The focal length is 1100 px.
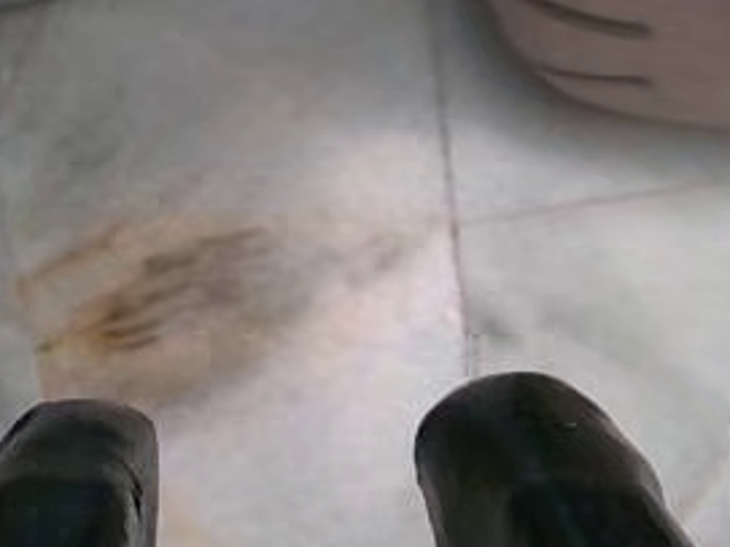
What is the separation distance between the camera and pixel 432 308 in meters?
0.644

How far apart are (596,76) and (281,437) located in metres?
0.258

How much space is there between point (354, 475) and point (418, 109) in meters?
0.216

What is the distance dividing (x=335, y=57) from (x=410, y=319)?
0.160 m

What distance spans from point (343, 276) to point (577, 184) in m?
0.142

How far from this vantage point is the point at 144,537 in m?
0.083

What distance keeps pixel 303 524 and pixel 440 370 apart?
0.389ft

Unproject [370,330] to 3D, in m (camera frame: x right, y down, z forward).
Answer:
(0.002, 0.033, 0.643)

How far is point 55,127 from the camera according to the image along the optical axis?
65.4cm

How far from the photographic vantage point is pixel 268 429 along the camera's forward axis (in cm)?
63.4

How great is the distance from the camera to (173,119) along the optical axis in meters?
0.657

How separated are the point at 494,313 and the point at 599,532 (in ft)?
1.889

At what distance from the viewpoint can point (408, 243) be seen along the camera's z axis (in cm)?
64.9

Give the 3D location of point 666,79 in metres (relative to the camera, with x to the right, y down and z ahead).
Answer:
(0.146, -0.094, 0.575)

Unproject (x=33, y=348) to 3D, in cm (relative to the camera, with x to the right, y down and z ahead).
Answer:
(-19.7, 4.4, 63.6)

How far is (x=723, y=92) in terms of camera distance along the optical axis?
0.574 metres

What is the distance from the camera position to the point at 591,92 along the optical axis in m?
0.613

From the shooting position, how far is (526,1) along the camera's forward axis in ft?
1.870
